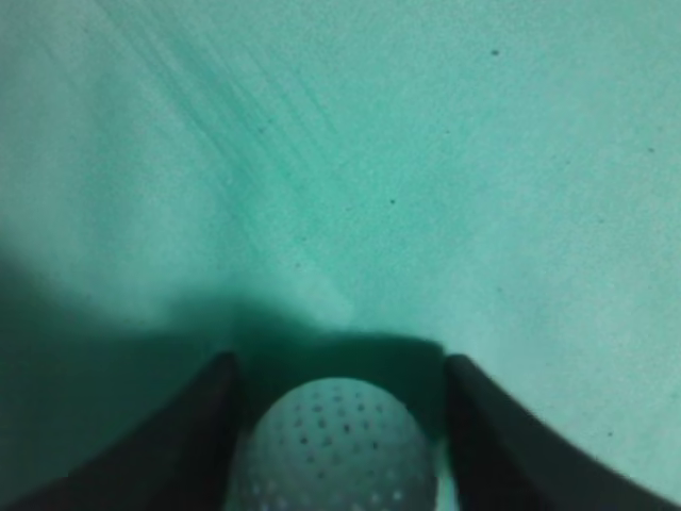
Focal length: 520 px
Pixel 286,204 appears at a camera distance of 4.9 in.
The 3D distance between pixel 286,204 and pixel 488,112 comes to 2.1 in.
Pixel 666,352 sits 4.9 in from the camera.
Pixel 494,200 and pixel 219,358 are 2.8 in apart.
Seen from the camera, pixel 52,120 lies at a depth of 4.9 in.
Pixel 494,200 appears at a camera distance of 4.9 in.
